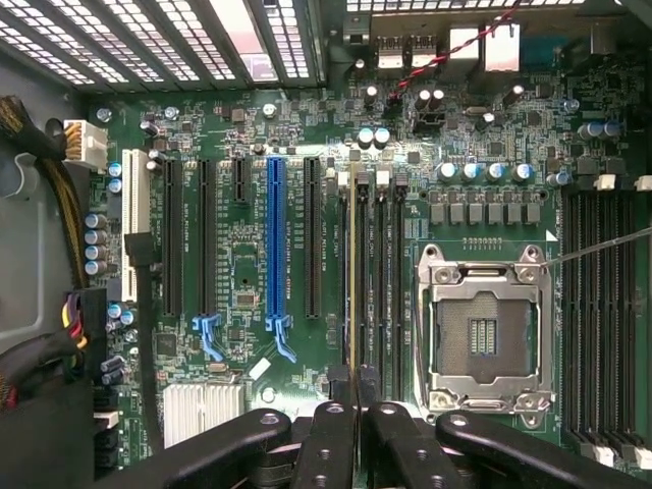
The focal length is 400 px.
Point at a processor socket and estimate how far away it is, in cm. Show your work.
Position in the image: (484, 331)
Edge pixels: (416, 336), (551, 337)
Apparent size = √((551 − 416)² + (337 − 336)²) = 135 px
True size ≈ 7.6 cm
Distance from the camera = focal length × true size / apparent size = 400 × 7.6 / 135 = 22.5 cm
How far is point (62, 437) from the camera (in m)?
0.19
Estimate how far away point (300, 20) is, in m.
0.17
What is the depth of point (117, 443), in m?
0.24
